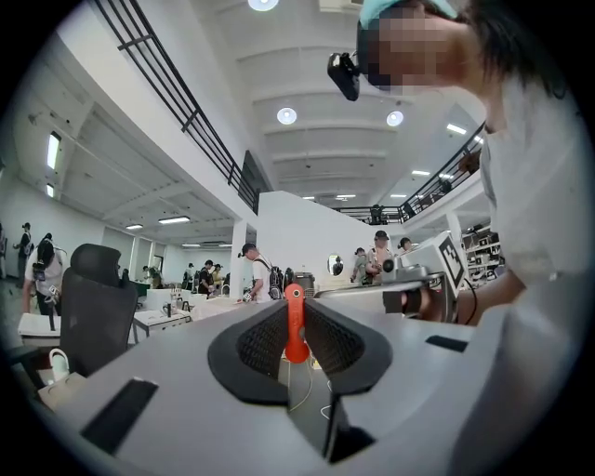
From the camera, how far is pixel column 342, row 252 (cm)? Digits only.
358
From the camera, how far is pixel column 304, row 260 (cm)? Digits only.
355
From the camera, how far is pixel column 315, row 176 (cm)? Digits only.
664
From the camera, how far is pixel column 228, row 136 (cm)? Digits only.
284
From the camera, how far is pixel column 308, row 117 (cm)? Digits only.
389
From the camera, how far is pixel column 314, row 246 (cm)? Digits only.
366
